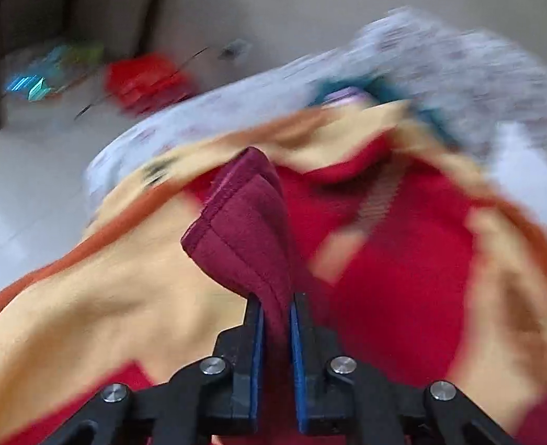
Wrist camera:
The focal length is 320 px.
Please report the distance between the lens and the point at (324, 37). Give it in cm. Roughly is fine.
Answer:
roughly 100 cm
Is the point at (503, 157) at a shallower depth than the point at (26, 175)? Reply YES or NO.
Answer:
YES
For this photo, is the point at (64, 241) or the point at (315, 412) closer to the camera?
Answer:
the point at (315, 412)
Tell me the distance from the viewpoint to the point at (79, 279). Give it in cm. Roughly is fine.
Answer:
roughly 17 cm
